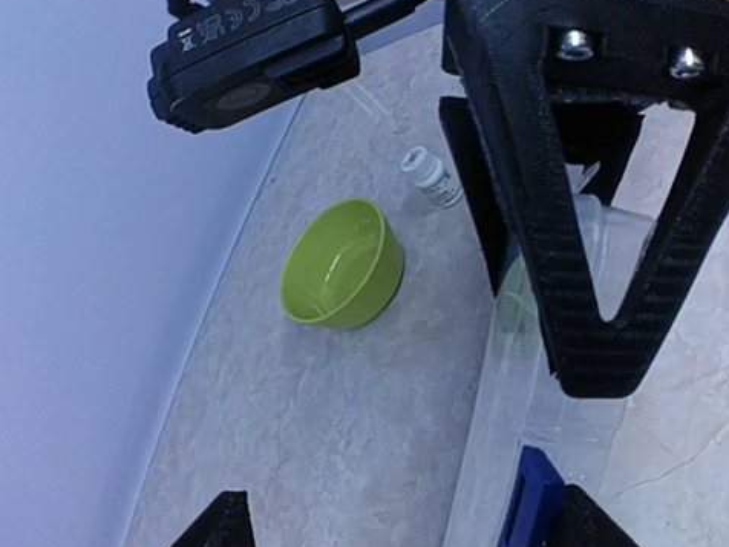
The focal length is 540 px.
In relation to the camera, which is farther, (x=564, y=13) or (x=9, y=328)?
(x=9, y=328)

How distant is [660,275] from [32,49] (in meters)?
0.67

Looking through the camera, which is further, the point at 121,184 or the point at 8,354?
the point at 121,184

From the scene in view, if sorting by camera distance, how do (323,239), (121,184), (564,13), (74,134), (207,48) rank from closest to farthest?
(564,13), (207,48), (323,239), (74,134), (121,184)

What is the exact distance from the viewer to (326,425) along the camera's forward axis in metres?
0.41

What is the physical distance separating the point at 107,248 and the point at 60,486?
28.2 cm

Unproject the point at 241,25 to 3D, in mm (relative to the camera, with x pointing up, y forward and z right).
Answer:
(60, 120, -31)

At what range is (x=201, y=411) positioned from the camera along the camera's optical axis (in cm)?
54.5

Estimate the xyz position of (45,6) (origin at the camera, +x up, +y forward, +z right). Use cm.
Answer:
(31.4, 52.0, -39.1)

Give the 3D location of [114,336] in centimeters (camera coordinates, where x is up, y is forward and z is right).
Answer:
(-7.5, 58.7, -29.3)

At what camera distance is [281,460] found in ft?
1.41

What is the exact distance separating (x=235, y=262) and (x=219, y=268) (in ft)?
0.19

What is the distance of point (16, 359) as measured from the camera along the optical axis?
50.0cm

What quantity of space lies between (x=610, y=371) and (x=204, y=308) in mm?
636

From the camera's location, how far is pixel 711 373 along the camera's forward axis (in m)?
0.24

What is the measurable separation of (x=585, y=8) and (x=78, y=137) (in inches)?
24.58

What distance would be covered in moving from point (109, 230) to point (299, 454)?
356mm

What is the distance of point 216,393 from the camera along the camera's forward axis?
0.54m

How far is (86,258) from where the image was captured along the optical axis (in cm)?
56.7

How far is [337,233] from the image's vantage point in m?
0.47

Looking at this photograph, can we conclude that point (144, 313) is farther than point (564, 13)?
Yes

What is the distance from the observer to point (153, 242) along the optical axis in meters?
0.63

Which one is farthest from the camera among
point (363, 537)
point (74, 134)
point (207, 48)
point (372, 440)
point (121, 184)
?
point (121, 184)
